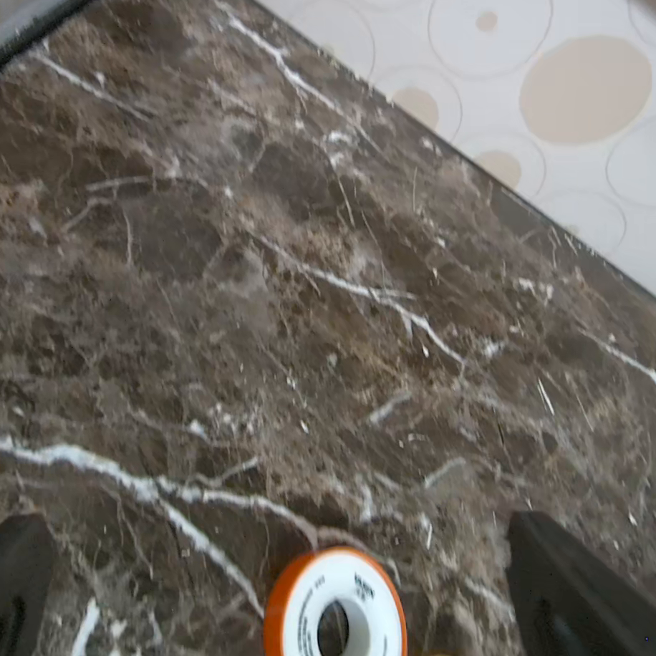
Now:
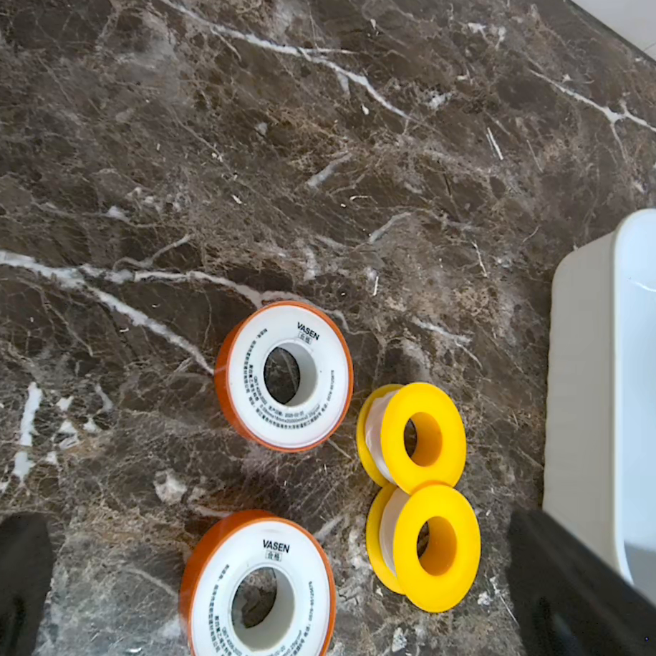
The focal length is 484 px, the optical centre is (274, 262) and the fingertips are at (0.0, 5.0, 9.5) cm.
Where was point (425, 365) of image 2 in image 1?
[477, 638]
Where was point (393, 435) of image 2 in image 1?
out of view
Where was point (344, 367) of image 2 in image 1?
[398, 634]
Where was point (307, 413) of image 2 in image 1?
out of view
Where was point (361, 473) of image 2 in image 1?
out of view
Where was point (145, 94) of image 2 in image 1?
[237, 319]
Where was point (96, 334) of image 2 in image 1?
[159, 554]
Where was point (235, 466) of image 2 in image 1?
out of view
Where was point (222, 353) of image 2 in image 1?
[277, 595]
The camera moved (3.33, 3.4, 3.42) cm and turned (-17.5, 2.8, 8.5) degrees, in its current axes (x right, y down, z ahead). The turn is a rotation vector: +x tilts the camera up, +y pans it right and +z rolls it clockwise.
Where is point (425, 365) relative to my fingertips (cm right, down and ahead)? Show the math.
Same point in image 1: (477, 638)
Lens distortion: small, but non-square pixels can throw off triangulation
Depth by eye ≈ 31.0 cm
Right of the camera ≈ 9.6 cm
Down from the camera ≈ 6.2 cm
From the fingertips = (right, down, depth) − fingertips = (9.6, 6.2, 31.0) − (0.0, 5.0, 9.5) = (9.6, 1.2, 21.5) cm
Would the fingertips close on that exact spot? no
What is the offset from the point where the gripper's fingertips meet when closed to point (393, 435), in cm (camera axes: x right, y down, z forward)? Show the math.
Same point in image 1: out of view, so can't triangulate
Depth by eye ≈ 26.4 cm
Right of the camera ≈ 6.5 cm
Down from the camera ≈ 8.8 cm
From the fingertips = (right, down, depth) − fingertips = (6.5, 8.8, 26.4) − (0.0, 5.0, 9.5) = (6.5, 3.8, 16.9) cm
Would the fingertips close on that exact spot? no
